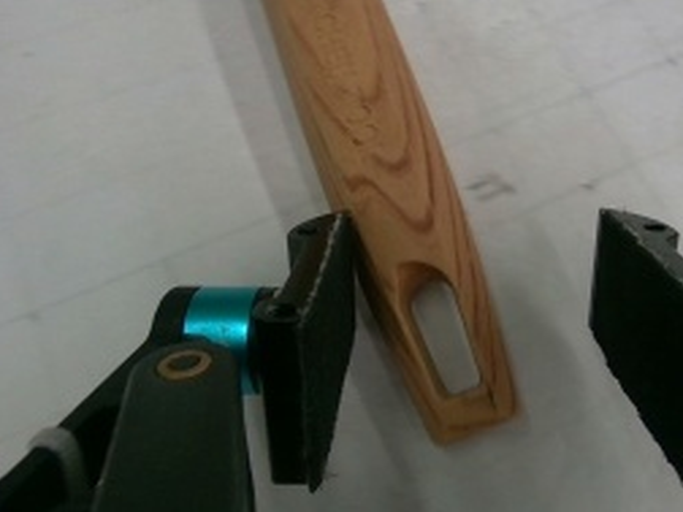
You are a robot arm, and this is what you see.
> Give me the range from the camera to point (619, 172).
11.7 cm
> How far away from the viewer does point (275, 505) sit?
10.0 cm
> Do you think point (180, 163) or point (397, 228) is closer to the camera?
point (397, 228)
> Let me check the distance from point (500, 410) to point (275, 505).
4.1 cm
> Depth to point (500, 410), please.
10.0 cm
